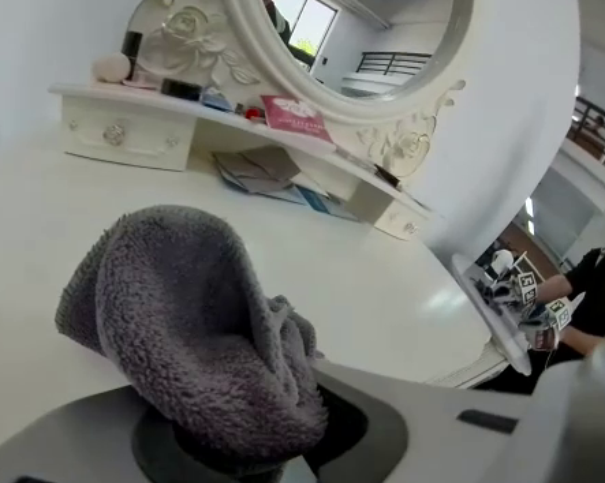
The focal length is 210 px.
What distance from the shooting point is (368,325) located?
198 mm

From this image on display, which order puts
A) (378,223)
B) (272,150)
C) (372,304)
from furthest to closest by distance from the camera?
1. (378,223)
2. (272,150)
3. (372,304)

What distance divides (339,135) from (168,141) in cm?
32.1

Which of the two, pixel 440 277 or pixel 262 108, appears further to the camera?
pixel 440 277

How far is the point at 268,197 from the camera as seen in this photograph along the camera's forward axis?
1.000ft

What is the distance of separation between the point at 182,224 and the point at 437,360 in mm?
295

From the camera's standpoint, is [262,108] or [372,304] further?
[262,108]

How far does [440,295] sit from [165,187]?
496mm

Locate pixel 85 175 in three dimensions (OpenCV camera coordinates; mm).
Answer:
(-230, -81, 147)

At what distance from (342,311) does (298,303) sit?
49 mm

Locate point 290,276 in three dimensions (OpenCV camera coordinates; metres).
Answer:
(-0.011, 0.033, 0.196)

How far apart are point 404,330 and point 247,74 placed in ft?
1.391

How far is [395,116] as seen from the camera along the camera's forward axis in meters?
0.400

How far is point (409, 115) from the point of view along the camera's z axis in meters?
0.407

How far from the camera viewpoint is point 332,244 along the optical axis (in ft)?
0.957

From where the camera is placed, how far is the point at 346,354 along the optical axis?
0.510ft

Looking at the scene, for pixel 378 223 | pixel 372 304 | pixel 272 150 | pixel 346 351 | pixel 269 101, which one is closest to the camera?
pixel 346 351

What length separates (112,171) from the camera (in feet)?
0.572

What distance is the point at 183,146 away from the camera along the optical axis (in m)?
0.220

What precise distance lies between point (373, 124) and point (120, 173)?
448mm

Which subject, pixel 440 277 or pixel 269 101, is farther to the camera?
pixel 440 277

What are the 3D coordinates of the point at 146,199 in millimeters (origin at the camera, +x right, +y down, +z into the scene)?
(-155, -46, 172)

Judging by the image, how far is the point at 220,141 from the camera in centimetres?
31.3
